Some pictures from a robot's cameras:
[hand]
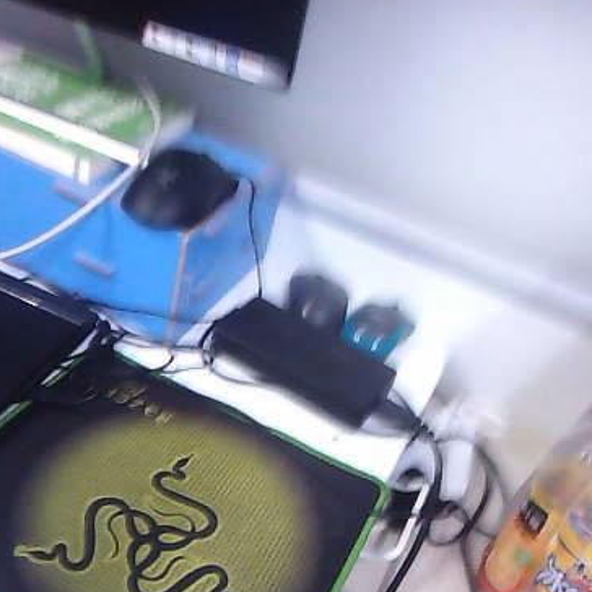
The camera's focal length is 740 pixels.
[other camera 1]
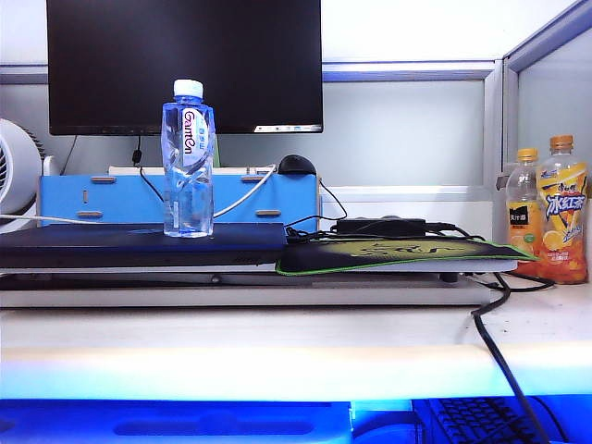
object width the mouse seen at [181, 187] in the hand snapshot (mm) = 66
